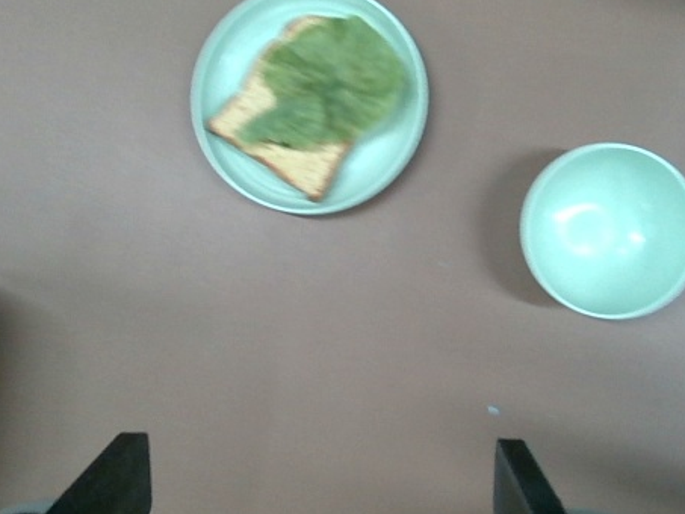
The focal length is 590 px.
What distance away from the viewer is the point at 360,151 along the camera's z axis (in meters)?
0.51

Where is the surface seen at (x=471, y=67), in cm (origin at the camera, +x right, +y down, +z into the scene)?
(11.3, -16.8, 51.1)

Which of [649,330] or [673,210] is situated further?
[649,330]

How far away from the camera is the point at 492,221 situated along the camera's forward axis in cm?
50.7

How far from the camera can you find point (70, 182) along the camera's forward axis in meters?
0.55

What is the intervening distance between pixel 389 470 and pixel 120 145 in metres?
0.38

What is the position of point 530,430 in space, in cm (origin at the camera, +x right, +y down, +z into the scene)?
(16.2, 14.9, 50.1)

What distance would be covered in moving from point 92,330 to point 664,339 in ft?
1.66

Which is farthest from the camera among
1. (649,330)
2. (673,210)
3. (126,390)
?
(126,390)

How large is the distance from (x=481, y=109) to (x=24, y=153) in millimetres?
423

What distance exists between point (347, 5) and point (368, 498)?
433 mm

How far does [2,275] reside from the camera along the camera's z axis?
554 mm

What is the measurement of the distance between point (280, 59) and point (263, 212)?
0.437 ft

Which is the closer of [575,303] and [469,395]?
[575,303]

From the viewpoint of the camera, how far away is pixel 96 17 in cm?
54.7

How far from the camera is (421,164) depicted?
51.4 cm

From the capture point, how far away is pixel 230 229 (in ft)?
1.74

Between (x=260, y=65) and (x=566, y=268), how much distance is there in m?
0.31

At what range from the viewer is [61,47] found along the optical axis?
0.55 meters

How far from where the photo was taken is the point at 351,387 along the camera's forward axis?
518 mm

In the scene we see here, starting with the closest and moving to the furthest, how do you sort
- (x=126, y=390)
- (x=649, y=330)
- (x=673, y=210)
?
(x=673, y=210) < (x=649, y=330) < (x=126, y=390)

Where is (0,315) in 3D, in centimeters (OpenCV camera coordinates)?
(-31.9, 5.4, 55.3)
